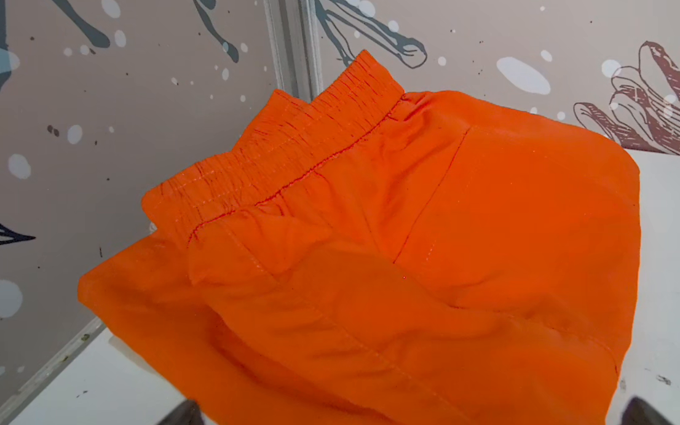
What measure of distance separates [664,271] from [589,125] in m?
0.22

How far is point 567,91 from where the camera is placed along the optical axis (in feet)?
1.38

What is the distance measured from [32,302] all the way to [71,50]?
15.9 cm

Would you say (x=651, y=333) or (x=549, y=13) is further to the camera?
(x=549, y=13)

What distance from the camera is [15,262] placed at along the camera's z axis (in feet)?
1.00

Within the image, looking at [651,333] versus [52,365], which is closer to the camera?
[651,333]

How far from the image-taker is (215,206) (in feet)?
0.85

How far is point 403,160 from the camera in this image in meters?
0.31

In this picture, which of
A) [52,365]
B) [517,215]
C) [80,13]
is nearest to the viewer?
[517,215]

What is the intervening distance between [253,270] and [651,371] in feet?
0.74

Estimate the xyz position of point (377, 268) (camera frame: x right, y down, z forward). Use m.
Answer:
(0.020, 0.025, 0.209)

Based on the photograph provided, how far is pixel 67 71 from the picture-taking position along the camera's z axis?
30.7 centimetres

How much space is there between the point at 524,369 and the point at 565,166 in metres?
0.18

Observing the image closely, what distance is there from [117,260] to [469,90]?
37.8 cm

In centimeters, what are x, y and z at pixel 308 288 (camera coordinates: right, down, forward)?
(-1.3, 3.3, 20.8)

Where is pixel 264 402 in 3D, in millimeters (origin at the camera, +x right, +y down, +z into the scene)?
(-27, 67, 171)

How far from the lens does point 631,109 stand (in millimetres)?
402

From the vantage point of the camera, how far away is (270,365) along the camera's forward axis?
0.621ft

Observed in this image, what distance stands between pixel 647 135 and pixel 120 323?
49.6cm

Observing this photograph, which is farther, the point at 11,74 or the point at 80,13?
the point at 80,13

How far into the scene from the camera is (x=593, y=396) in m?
0.16

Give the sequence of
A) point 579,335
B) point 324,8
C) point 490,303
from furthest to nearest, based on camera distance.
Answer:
point 324,8 → point 490,303 → point 579,335

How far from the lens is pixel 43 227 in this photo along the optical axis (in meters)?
0.32
